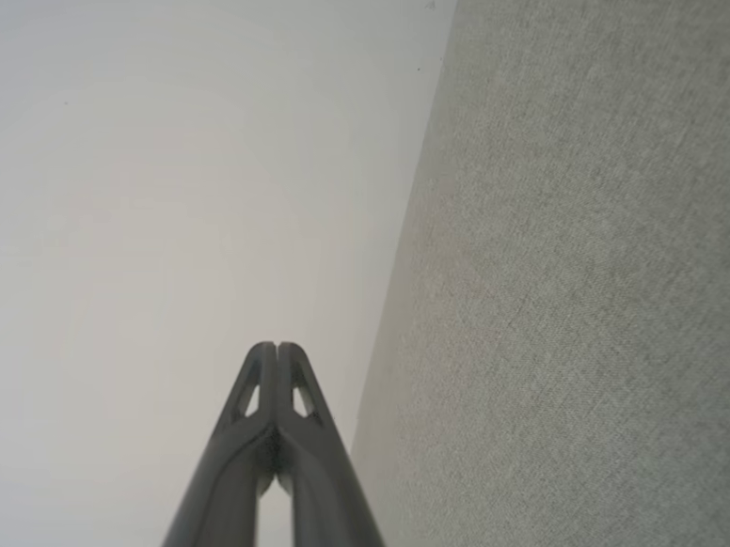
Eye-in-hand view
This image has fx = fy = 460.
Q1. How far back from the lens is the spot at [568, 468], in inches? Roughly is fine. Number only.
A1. 8

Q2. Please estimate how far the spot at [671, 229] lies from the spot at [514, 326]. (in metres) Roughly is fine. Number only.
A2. 0.09

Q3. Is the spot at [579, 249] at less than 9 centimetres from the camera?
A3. no

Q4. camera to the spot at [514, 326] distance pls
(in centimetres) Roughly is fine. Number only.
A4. 23

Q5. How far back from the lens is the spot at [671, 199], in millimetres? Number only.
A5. 156

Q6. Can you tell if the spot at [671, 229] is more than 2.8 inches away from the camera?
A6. yes

